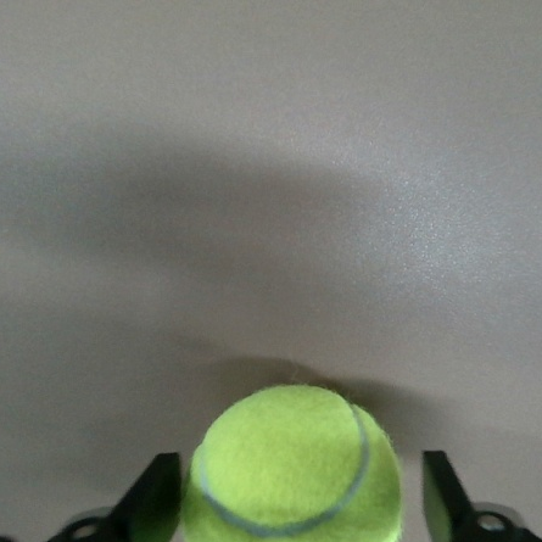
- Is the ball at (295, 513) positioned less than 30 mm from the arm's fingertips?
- No
